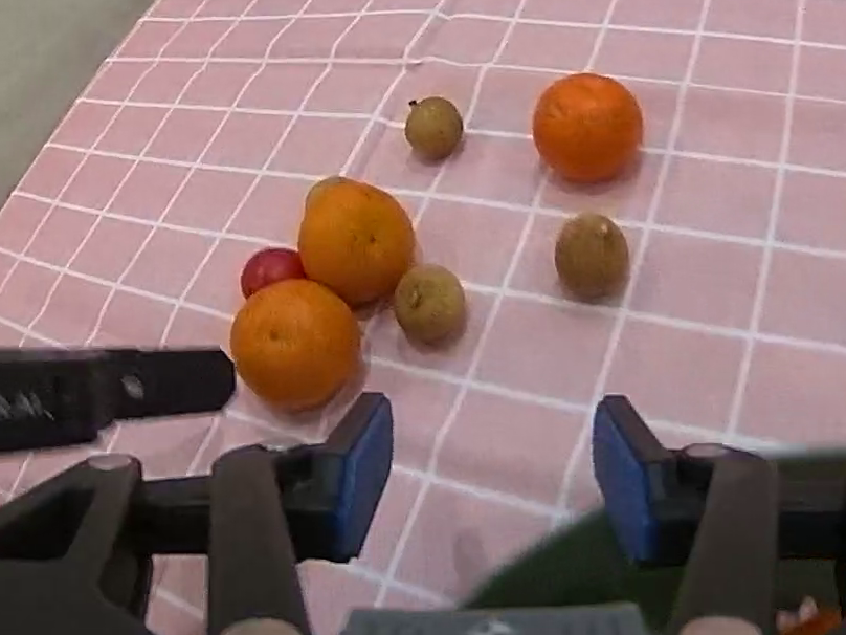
20 mm of clearance, enough for the orange seen at [292, 332]? (Y/N)
=> N
Quick one: depth of the orange seen at [292, 332]?
=> 264 mm.
